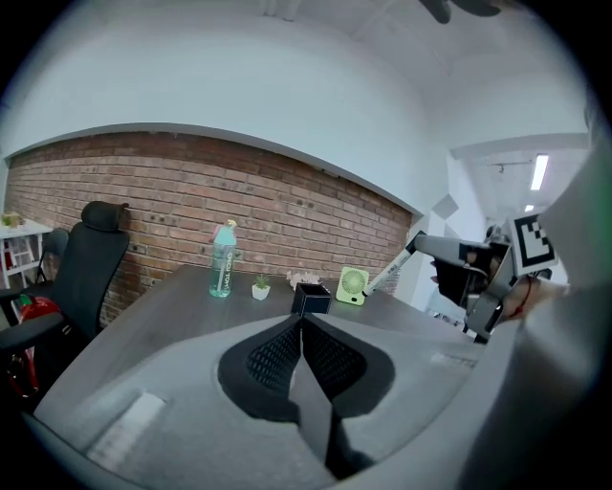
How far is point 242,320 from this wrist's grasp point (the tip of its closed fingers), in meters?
0.38

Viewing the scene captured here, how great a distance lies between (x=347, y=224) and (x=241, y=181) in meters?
0.72

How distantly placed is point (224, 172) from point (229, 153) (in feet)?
0.37

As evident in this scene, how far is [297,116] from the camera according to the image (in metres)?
0.61

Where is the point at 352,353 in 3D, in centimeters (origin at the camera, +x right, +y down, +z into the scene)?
(2.4, 5.5, 6.0)

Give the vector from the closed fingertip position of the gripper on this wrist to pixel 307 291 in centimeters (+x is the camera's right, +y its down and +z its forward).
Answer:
(-0.1, 10.7, 35.8)

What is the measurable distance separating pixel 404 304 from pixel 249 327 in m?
0.93

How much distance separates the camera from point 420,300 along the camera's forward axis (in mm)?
1189

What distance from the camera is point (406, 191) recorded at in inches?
38.17

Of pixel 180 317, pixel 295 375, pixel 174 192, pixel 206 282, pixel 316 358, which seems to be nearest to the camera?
pixel 316 358

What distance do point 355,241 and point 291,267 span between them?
498mm

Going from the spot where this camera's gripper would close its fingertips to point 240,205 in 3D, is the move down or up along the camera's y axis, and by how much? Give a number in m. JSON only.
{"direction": "up", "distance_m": 0.258}

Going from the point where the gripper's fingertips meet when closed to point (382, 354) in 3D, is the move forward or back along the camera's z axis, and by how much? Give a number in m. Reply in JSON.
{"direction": "back", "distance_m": 0.057}

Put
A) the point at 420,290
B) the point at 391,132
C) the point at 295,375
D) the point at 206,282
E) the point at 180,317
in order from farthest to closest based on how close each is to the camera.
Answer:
the point at 420,290 → the point at 391,132 → the point at 206,282 → the point at 180,317 → the point at 295,375

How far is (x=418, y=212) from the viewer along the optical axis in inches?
43.52

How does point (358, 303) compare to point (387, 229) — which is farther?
point (387, 229)

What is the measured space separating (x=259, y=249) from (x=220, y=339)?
749mm

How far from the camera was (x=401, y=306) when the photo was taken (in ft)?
2.23

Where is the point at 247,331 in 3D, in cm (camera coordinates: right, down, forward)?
(-3.6, 5.5, 7.8)

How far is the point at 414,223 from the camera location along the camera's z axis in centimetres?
120.5

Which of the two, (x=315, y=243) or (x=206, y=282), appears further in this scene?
(x=315, y=243)

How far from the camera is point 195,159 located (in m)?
0.59

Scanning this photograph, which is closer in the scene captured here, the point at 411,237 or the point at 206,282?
the point at 206,282

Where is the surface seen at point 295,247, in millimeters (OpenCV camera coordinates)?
(-57, 23, 860)

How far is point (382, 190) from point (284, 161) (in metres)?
0.68

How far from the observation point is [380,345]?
0.06 metres

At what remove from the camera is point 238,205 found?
0.71 metres
